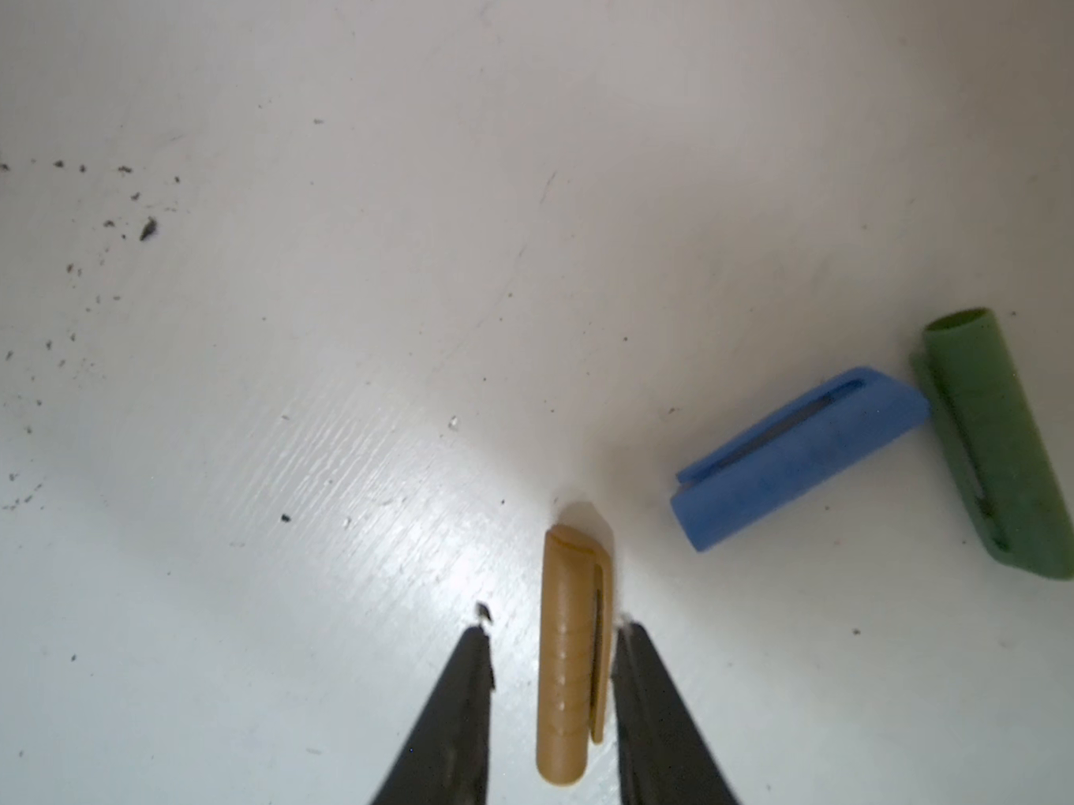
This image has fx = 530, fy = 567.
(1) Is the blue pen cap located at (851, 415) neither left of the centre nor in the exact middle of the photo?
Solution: yes
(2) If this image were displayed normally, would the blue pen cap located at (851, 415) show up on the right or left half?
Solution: right
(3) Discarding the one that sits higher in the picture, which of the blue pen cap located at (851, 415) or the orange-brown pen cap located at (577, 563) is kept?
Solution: the orange-brown pen cap
